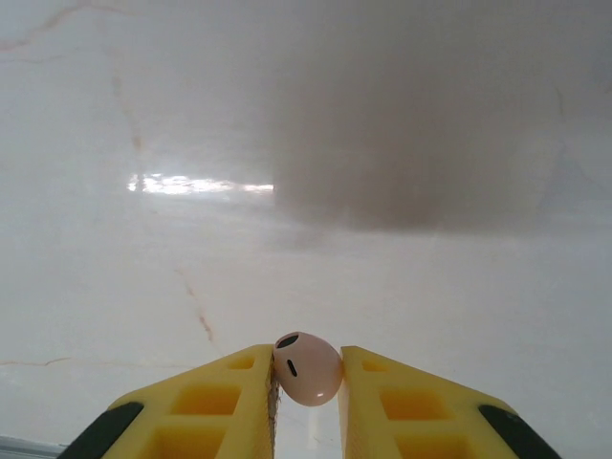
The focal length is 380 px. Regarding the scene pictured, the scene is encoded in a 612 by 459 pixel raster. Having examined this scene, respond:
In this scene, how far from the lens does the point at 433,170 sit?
103mm

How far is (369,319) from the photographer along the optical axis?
0.448 feet

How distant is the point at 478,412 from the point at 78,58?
122mm

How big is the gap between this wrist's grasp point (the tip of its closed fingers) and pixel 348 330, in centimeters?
4.9

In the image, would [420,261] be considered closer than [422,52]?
No

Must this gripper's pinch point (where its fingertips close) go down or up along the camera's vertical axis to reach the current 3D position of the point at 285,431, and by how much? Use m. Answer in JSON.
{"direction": "down", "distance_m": 0.066}

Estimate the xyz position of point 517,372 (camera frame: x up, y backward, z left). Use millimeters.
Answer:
(-55, -142, -82)

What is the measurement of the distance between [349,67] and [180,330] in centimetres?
11.9

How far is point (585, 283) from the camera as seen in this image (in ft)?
0.384

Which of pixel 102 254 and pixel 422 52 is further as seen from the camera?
pixel 102 254

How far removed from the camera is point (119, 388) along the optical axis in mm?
182

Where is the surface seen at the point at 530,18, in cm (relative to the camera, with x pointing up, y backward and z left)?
(4.6, -8.2, -5.0)

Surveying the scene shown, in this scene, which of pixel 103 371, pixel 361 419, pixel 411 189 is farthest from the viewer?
pixel 103 371

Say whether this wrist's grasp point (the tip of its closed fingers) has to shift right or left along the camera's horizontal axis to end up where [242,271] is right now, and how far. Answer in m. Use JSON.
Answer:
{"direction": "left", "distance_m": 0.023}

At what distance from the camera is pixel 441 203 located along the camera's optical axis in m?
0.108

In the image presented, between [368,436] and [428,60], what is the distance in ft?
0.265

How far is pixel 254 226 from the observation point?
120 mm

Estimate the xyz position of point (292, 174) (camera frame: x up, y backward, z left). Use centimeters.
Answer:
(1.6, -10.9, 0.3)

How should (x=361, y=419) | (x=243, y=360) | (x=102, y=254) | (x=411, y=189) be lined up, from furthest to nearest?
1. (x=102, y=254)
2. (x=411, y=189)
3. (x=243, y=360)
4. (x=361, y=419)

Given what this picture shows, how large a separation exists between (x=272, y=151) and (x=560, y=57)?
73 millimetres

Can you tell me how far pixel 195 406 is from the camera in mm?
71

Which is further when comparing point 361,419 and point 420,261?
point 420,261

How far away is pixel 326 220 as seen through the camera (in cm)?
11.6

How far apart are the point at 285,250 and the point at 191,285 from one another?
0.132 ft

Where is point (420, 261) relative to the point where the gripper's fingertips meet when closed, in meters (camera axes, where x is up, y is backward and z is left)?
(0.023, -0.026, -0.036)

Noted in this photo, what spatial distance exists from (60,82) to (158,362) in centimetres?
11.9

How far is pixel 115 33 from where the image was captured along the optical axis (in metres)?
0.094
